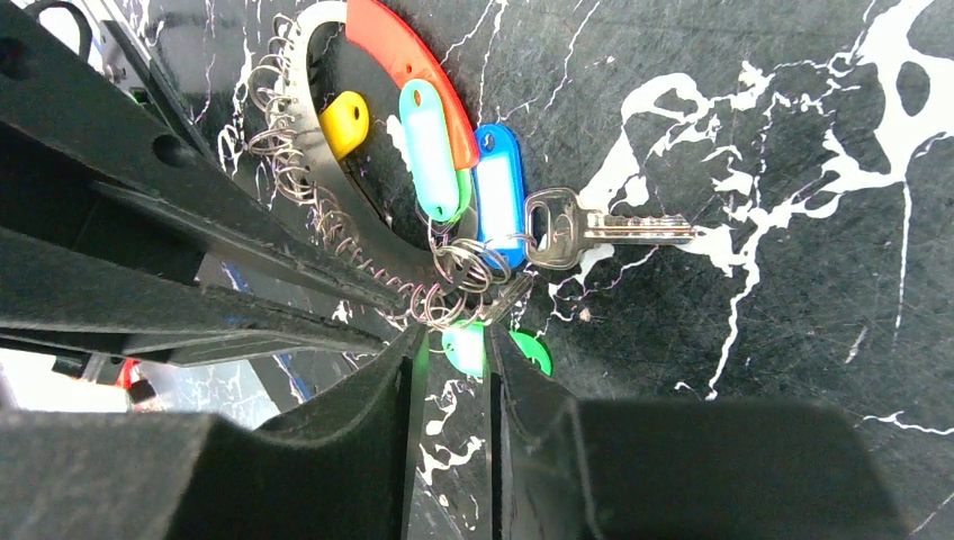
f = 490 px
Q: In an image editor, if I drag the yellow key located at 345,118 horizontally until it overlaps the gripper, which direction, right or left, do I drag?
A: Right.
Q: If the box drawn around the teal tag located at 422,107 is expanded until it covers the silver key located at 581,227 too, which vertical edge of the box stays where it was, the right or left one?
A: Left.
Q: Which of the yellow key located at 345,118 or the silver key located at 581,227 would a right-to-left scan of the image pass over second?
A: The yellow key.
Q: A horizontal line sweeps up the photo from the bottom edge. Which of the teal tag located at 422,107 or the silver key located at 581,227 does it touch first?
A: The silver key.
